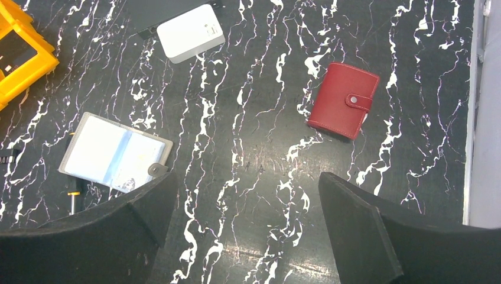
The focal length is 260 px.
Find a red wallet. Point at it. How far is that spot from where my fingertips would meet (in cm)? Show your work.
Where the fingertips would meet: pixel (247, 177), depth ≈ 14.9 cm
Red wallet: pixel (343, 102), depth ≈ 37.7 cm
Forward = object depth - fingertip depth = 37.7 - 14.9 = 22.8 cm
Right of the fingertips ≈ 13.9 cm
Down from the fingertips ≈ -8.2 cm
Distance = sqrt(forward^2 + right^2 + down^2) = sqrt(22.8^2 + 13.9^2 + (-8.2)^2) = 27.9 cm
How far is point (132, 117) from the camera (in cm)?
44.1
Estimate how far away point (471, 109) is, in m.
0.378
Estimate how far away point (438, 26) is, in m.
0.408
